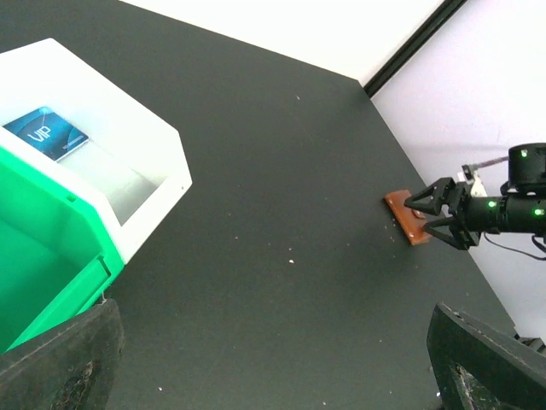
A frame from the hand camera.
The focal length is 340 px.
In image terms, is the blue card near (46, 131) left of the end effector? Yes
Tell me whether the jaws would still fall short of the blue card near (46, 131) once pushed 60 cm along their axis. No
